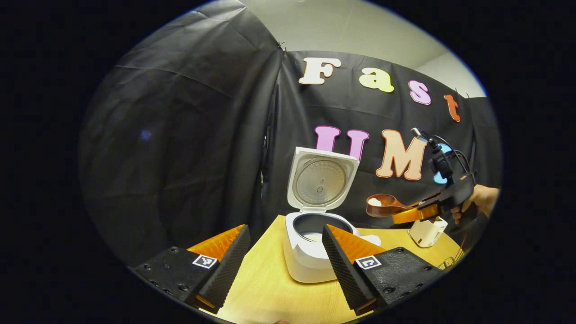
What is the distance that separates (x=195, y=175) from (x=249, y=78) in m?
0.556

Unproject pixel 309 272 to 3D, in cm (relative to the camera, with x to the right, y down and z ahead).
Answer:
(4.9, 28.3, 24.0)

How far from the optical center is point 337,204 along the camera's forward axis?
0.505 m

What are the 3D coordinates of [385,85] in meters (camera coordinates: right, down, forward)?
(0.616, -0.565, 0.623)

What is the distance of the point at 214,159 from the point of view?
1.662 ft

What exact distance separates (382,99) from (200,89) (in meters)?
0.917

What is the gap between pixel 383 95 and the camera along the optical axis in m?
0.641

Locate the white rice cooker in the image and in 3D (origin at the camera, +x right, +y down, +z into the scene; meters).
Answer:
[310, 261], at (0.047, 0.229, 0.232)

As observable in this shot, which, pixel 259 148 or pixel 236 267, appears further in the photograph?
pixel 259 148

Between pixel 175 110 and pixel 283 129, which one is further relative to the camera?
pixel 283 129

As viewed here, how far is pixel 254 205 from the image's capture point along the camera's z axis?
2.671ft

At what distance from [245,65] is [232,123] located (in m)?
0.338

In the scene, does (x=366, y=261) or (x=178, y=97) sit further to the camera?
(x=178, y=97)

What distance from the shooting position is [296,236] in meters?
0.334

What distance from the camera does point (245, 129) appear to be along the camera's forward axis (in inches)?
26.56

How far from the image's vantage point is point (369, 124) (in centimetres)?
69.8

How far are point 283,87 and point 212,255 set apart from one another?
38.23 inches

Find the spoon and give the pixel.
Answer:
(382, 204)

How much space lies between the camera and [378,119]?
0.672 metres
